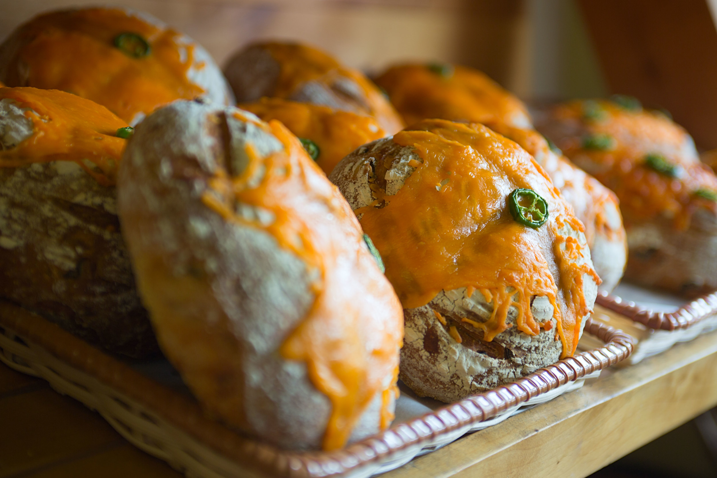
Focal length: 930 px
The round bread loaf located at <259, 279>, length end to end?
21.0 cm.

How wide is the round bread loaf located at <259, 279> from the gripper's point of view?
12.5 cm.

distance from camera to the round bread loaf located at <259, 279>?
50.0 cm.

